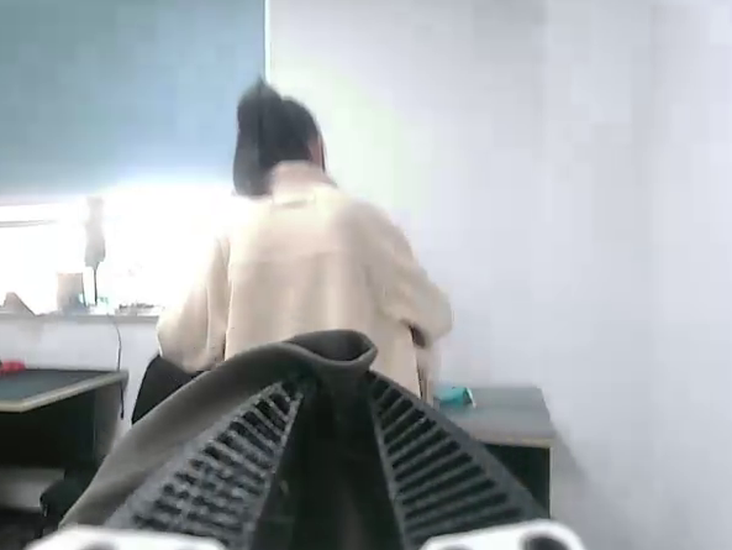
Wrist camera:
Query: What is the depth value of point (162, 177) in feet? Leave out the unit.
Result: 6.4
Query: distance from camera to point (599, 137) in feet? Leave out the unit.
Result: 5.3
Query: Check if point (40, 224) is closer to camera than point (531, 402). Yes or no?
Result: No.
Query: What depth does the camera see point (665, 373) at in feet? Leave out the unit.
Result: 5.0
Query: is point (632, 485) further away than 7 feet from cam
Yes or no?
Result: No.
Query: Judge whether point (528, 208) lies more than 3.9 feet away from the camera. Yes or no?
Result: Yes.
